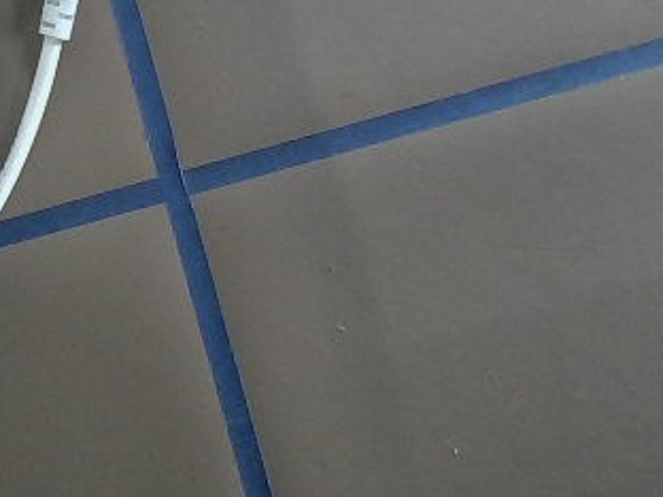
How far away does point (96, 270) sit from the point where this was shot?
Options: 362 mm | 84 mm | 174 mm | 40 mm
362 mm
Looking at this photo, what's the depth of point (466, 94)?
Options: 622 mm | 1655 mm | 1015 mm | 381 mm
381 mm
Estimate the true distance between point (585, 457) and point (315, 260).
Options: 27 mm | 58 mm | 125 mm
125 mm
